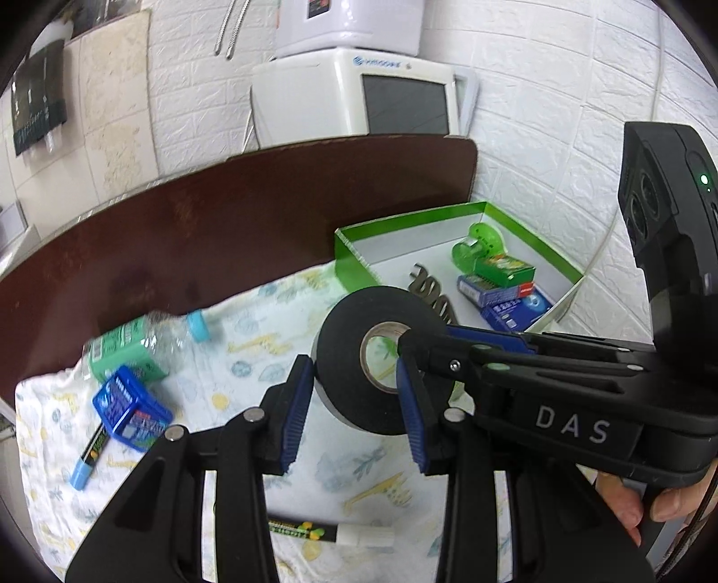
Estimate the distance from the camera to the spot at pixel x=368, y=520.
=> About 6.0 inches from the camera.
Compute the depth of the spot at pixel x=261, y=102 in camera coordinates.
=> Depth: 17.9 inches.
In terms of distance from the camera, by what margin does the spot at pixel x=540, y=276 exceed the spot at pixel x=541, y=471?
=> by 11.8 inches
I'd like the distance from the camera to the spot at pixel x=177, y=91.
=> Somewhere near 15.9 inches.
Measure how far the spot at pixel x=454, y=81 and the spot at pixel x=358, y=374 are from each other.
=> Approximately 17.9 inches.
